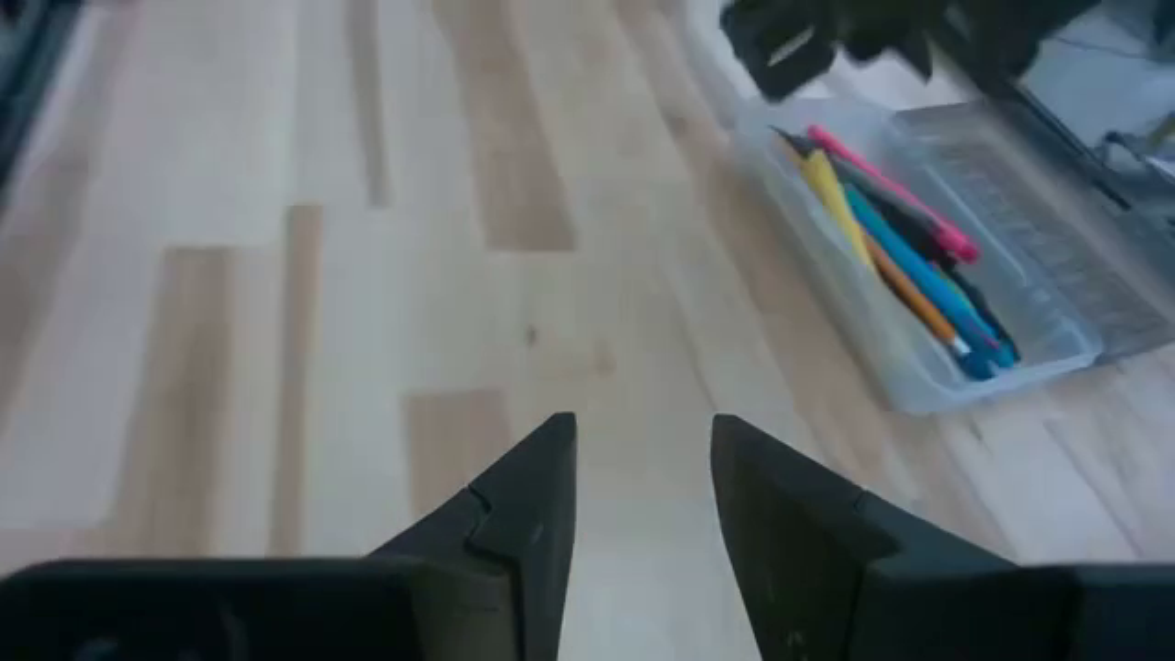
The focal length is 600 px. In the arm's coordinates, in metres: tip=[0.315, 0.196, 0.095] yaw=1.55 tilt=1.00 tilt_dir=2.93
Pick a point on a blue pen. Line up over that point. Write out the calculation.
Blue pen: at (977, 333)
Going straight down, the gripper lands at: (524, 580)
Gap right in the image ≈ 0.237 m
Gap up in the image ≈ 0.138 m
Image right, in the arm's axes = (cos(yaw), sin(yaw)) = (cos(1.55), sin(1.55)) = (0.021, 1.000)
Image up, in the arm's axes = (-sin(yaw), cos(yaw)) = (-1.000, 0.021)
Move = gap right × image right + gap up × image up = 0.237 × (0.021, 1.000) + 0.138 × (-1.000, 0.021) = (-0.133, 0.240) m
Target = tip + move = (0.315, 0.196) + (-0.133, 0.240) = (0.182, 0.436) m
Distance to move = √((-0.133)² + 0.240²) = 0.274 m
Lined up before moving (within 0.02 m)? 0.274 ≥ 0.02, so no
